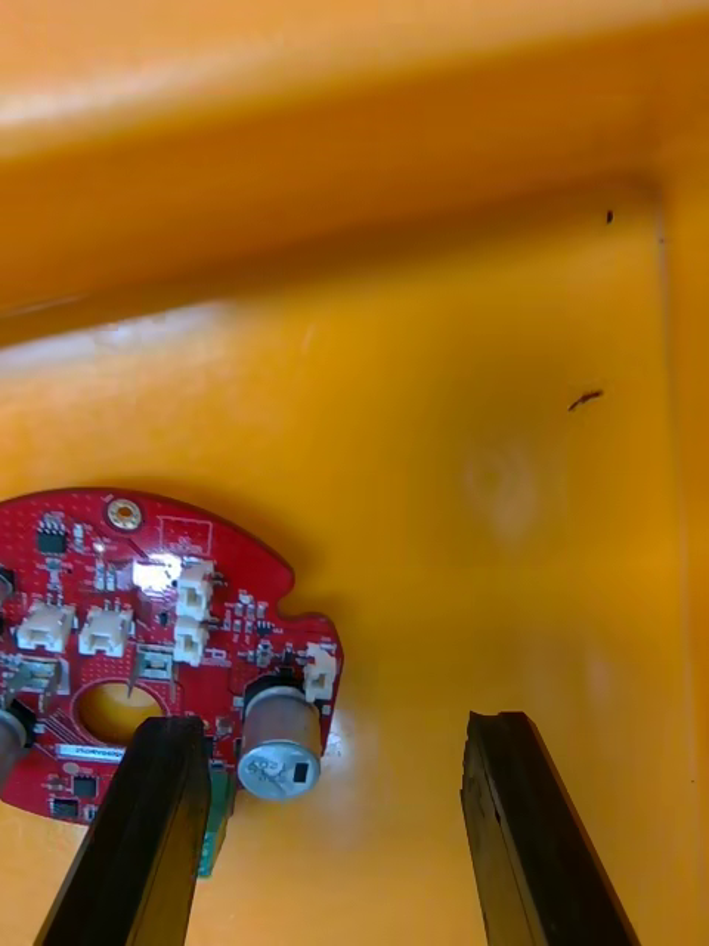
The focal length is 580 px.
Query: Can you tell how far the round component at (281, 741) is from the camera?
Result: 4.5 inches
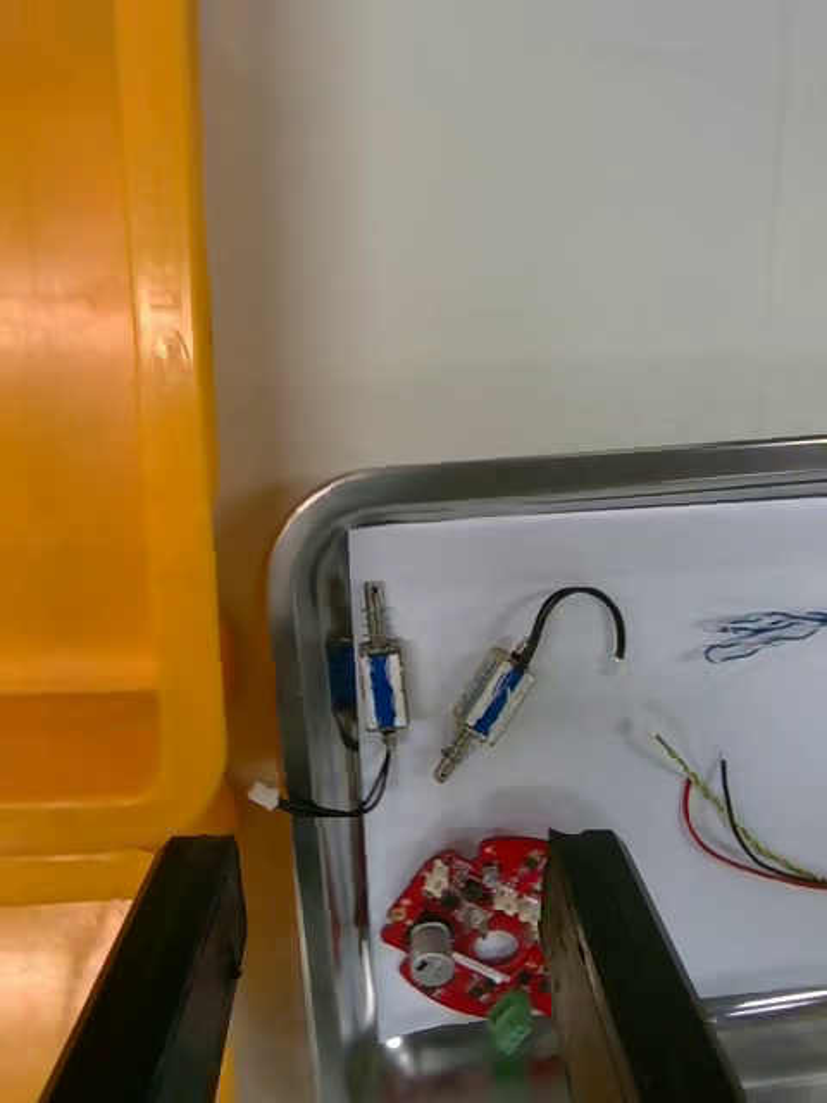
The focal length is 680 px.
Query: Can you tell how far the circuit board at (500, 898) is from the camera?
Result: 10.0 inches
